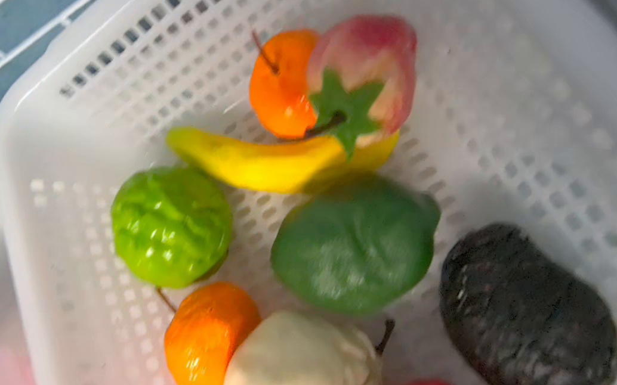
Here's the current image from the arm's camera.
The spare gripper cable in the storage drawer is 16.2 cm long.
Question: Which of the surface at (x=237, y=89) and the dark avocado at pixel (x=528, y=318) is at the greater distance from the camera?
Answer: the surface at (x=237, y=89)

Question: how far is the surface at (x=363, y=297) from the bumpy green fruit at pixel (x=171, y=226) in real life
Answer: 0.106 m

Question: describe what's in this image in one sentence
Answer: A white perforated plastic basket holds several glossy, artificial-looking fruits or vegetables in orange, pink, yellow, green, off-white and black.

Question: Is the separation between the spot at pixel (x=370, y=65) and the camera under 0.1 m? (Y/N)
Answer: N

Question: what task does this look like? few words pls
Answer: Probably picking or sorting items from a basket

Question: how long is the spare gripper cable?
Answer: The spare gripper cable is 16.2 cm long.

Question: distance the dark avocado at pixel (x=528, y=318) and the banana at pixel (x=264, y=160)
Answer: 0.145 m

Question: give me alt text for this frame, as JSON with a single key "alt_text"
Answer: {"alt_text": "Colorful artificial-looking produce in a white perforated plastic basket, seen from above"}

